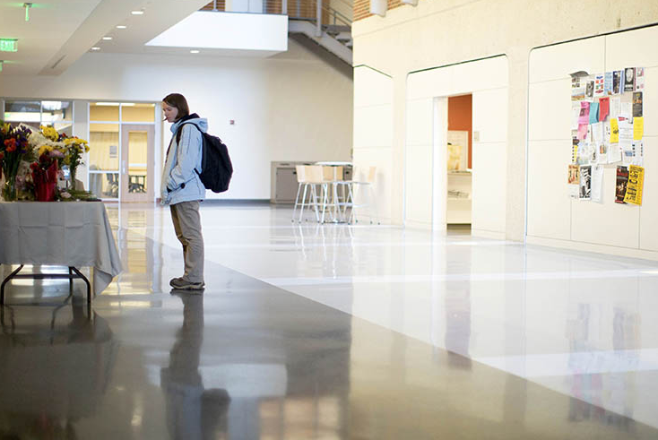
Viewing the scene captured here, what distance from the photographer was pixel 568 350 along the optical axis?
5.16m

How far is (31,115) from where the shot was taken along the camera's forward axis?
24.3m

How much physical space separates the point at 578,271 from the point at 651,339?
12.3 ft

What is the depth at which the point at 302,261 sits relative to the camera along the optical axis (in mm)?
9971

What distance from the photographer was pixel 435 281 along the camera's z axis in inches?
328

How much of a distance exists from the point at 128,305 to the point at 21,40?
11.6 meters

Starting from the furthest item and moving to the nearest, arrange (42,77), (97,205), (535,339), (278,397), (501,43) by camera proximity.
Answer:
(42,77) → (501,43) → (97,205) → (535,339) → (278,397)

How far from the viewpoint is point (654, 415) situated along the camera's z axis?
378 cm

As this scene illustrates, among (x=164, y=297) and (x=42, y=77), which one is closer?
(x=164, y=297)

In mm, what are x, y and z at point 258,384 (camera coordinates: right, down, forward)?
(-332, 778, 4205)

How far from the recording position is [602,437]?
3.43 metres

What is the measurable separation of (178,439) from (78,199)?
13.2 feet

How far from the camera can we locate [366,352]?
5.01m

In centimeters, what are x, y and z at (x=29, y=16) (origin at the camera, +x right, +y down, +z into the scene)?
(-460, -312, 1374)

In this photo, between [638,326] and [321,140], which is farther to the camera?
[321,140]

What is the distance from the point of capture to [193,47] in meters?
22.4

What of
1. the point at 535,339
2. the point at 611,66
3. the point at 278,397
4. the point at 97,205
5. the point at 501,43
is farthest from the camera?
the point at 501,43

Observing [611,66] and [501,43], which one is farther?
[501,43]

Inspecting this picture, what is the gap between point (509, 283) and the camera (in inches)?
323

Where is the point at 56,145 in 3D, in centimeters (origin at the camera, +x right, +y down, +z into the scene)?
(-216, -59, 709)

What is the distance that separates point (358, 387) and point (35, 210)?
11.2 ft

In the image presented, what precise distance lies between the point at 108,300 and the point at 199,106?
1810 centimetres

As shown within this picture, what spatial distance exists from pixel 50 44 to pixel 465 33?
8.10m
